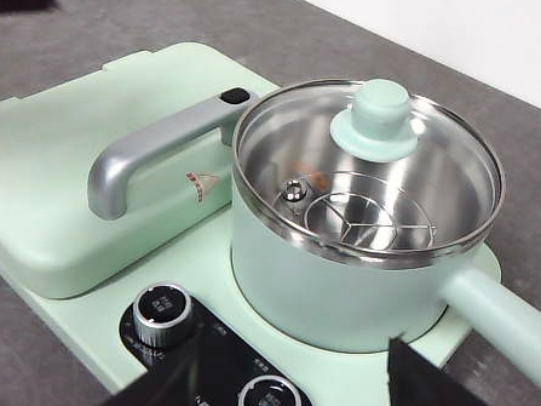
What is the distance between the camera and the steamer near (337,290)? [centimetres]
About 28.2 centimetres from the camera.
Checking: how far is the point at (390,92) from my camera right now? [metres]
The point at (390,92) sits about 0.282 metres away.
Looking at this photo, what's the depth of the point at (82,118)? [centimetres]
Looks like 41.1 centimetres.
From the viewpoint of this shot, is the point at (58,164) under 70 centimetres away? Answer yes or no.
yes
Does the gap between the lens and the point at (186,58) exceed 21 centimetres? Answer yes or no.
yes
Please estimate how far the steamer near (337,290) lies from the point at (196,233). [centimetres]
Just about 13.1 centimetres.
